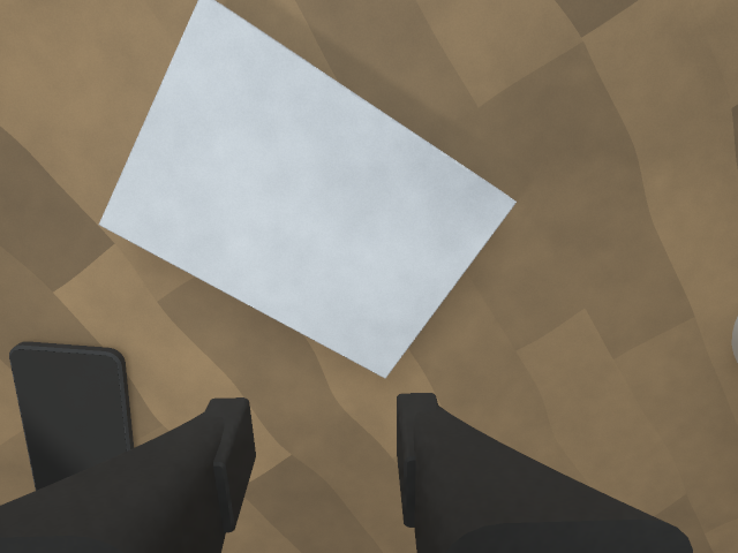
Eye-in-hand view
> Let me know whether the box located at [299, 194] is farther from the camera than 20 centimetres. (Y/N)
Y
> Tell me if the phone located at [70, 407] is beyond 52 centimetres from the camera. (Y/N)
N
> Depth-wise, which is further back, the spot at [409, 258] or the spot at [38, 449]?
the spot at [38, 449]
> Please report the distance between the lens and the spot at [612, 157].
27.6 centimetres
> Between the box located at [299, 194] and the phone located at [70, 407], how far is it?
22.2 centimetres
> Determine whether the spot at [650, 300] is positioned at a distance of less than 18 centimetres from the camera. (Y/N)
N
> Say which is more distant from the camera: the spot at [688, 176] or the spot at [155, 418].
the spot at [155, 418]
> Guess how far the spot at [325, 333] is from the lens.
27.6 centimetres
